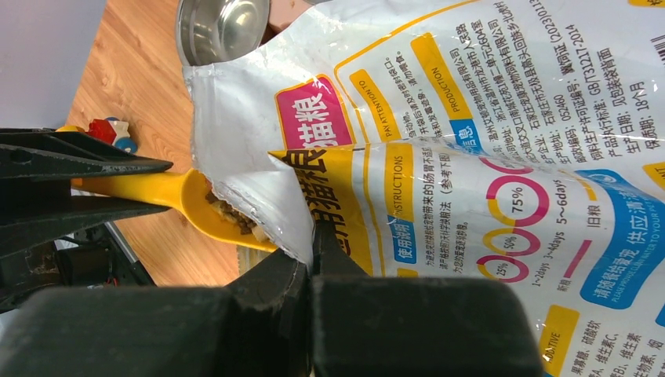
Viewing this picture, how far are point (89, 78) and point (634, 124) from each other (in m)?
0.693

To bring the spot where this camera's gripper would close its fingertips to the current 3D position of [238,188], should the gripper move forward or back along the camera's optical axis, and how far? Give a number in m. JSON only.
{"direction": "back", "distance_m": 0.032}

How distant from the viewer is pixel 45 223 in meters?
0.197

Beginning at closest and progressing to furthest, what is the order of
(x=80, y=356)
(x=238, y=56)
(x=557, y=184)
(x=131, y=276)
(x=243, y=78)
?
(x=80, y=356), (x=557, y=184), (x=243, y=78), (x=238, y=56), (x=131, y=276)

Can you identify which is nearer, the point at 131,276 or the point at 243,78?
the point at 243,78

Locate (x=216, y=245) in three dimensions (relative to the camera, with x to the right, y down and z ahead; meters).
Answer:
(-0.141, 0.074, 0.421)

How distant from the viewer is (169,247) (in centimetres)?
46.7

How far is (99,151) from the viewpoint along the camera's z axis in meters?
0.239

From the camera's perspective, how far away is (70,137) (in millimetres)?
235

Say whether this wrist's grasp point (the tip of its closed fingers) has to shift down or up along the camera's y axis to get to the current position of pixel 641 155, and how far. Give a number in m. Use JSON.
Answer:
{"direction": "up", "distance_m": 0.028}

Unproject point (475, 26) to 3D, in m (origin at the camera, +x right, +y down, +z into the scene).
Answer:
(0.052, -0.057, 0.119)

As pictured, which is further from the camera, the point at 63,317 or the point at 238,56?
the point at 238,56

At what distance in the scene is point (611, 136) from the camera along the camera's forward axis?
0.115 m

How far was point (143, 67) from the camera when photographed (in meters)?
0.486

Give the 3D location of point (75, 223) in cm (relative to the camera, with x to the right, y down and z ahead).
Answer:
(-15.7, 2.3, 20.6)

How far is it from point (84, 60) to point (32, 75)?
0.080m

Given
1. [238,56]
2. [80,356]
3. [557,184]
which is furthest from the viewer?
[238,56]

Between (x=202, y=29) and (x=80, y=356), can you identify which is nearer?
(x=80, y=356)

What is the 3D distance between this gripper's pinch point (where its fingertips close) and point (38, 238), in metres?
0.172

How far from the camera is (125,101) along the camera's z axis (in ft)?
1.676

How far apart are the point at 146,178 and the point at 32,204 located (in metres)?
0.070

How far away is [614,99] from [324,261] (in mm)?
111

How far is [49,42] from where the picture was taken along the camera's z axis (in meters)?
0.549

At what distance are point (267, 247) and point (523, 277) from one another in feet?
0.466

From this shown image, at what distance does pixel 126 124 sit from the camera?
490 millimetres

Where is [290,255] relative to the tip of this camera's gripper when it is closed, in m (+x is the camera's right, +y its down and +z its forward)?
(-0.006, 0.003, -0.047)

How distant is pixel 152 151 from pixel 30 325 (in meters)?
0.505
